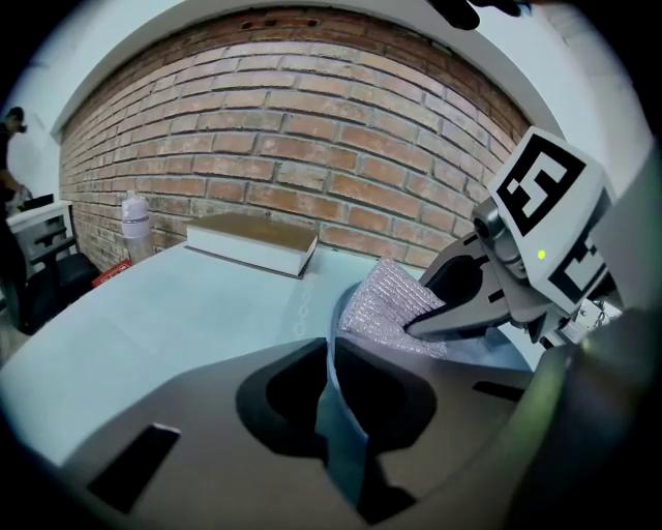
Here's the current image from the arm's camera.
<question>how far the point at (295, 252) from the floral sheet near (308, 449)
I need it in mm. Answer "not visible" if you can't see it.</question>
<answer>not visible</answer>
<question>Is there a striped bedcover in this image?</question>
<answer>no</answer>
<question>depth of the point at (304, 251)
I need it in mm.</question>
<answer>213</answer>
